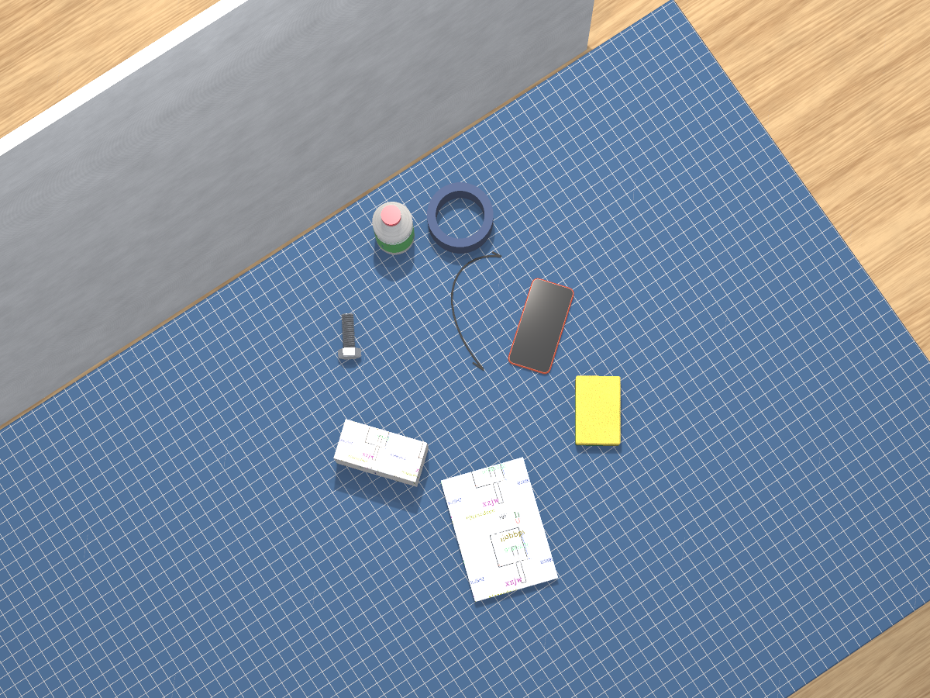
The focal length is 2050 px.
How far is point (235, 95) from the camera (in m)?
3.084
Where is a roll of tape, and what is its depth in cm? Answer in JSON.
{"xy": [459, 193], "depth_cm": 320.7}
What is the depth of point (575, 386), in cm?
317.4
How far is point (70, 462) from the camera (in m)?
3.175
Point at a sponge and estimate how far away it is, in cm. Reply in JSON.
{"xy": [597, 410], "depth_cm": 315.5}
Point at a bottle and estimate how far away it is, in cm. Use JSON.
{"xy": [393, 228], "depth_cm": 310.5}
